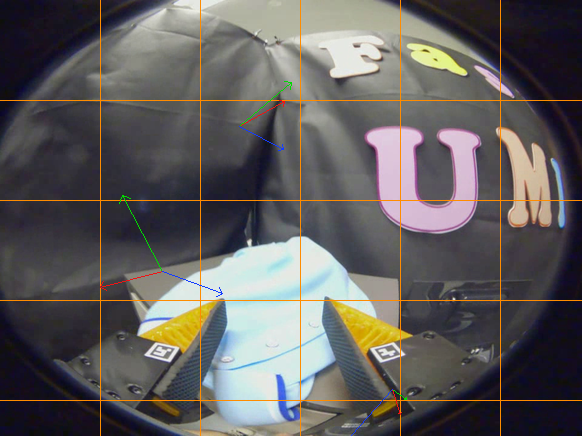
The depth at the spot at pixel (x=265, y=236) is 55 centimeters.
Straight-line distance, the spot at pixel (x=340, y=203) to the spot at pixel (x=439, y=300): 39 centimeters.
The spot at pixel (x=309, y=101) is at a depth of 48 centimeters.
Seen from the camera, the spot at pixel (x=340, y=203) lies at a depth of 48 centimeters.
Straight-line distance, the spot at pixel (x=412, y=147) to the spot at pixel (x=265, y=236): 47 centimeters.
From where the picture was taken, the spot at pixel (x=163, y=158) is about 31 centimeters away.
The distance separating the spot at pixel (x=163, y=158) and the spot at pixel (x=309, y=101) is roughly 42 centimeters.
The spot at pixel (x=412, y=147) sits 38 centimeters from the camera.
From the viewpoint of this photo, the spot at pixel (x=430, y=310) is 36 centimeters away.
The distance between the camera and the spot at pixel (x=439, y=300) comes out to 35 centimeters.
